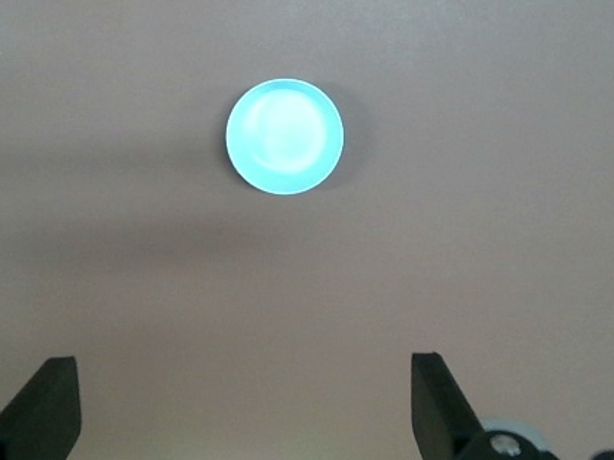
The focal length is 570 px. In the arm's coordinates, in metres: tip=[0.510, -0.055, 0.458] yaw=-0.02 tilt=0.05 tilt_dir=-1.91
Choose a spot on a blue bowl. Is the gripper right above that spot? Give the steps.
Blue bowl: at (284, 123)
Going straight down, the gripper lands at: (274, 147)
Error right in the image ≈ 0.009 m
Error up in the image ≈ 0.026 m
Image right, in the arm's axes = (cos(yaw), sin(yaw)) = (cos(-0.02), sin(-0.02)) = (1.000, -0.020)
Image up, in the arm's axes = (-sin(yaw), cos(yaw)) = (0.020, 1.000)
Move = error right * image right + error up * image up = 0.009 * (1.000, -0.020) + 0.026 * (0.020, 1.000) = (0.010, 0.026) m
Target = tip + move = (0.510, -0.055) + (0.010, 0.026) = (0.520, -0.029) m
Length of the move = sqrt(0.010^2 + 0.026^2) = 0.028 m
Lined up (within 0.02 m)? 0.028 >= 0.02, so no
